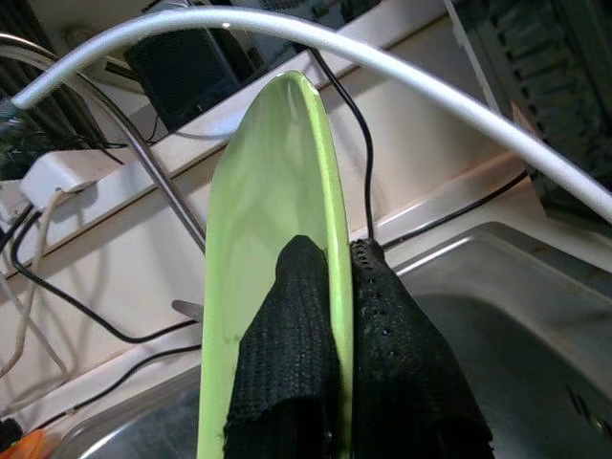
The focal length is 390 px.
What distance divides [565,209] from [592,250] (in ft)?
0.12

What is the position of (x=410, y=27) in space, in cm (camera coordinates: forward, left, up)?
(38.5, -10.6, 20.1)

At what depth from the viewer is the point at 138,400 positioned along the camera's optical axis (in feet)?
1.44

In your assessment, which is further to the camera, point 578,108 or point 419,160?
point 419,160

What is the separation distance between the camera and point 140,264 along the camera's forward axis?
19.47 inches

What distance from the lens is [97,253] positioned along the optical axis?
1.616ft

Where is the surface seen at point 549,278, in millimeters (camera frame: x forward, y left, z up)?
(252, -161, -36)

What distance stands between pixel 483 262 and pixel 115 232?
0.43 metres

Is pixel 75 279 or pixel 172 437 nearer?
pixel 172 437

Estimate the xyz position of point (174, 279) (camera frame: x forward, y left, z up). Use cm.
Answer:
(49.7, 17.2, -7.1)

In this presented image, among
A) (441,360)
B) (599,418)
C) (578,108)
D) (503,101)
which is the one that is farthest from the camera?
(503,101)

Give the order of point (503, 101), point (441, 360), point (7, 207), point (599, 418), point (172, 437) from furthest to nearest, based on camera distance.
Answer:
point (7, 207), point (172, 437), point (503, 101), point (599, 418), point (441, 360)

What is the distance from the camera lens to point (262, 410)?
0.06 m

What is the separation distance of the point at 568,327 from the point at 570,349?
0.02m

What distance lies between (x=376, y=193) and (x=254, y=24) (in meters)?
0.33

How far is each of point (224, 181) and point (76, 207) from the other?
0.31 metres

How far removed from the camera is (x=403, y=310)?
0.218 ft

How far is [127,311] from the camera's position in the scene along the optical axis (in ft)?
1.69

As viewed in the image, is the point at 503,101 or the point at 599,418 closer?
the point at 599,418

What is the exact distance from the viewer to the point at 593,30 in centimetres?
17.6

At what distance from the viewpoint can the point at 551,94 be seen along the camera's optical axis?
23.2cm

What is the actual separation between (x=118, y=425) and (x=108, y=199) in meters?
0.25

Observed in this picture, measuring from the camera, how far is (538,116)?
0.835 feet
